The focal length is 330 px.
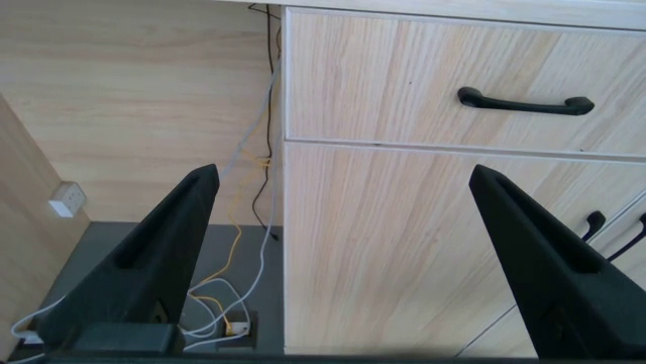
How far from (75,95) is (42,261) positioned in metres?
0.503

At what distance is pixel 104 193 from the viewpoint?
1.091m

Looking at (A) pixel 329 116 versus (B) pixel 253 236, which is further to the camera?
(B) pixel 253 236

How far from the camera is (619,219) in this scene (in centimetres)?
47.2

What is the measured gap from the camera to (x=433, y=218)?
1.530 ft

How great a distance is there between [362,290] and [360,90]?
0.433m

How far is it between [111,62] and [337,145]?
687 millimetres

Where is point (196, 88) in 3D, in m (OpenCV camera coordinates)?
(-0.307, -0.251, 0.793)

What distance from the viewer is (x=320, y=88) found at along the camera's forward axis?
0.300m

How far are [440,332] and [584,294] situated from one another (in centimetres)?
84.4

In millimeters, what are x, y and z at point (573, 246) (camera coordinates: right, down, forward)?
(68, 14, 90)

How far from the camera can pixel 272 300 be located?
1.021 meters

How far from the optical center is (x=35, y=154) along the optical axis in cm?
89.7

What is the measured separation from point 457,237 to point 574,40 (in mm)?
305

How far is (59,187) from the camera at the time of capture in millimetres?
986

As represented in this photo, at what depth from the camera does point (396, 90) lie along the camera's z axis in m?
0.302

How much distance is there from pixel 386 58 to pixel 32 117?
102.6cm

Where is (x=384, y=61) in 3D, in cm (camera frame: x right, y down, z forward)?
(5.2, -11.1, 28.0)

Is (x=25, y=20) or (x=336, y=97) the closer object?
(x=336, y=97)

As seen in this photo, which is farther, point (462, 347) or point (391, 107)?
point (462, 347)

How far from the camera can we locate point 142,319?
0.075m

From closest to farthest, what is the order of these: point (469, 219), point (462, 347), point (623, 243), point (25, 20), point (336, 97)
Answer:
point (336, 97) < point (469, 219) < point (623, 243) < point (25, 20) < point (462, 347)

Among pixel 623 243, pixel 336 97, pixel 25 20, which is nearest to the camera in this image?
pixel 336 97
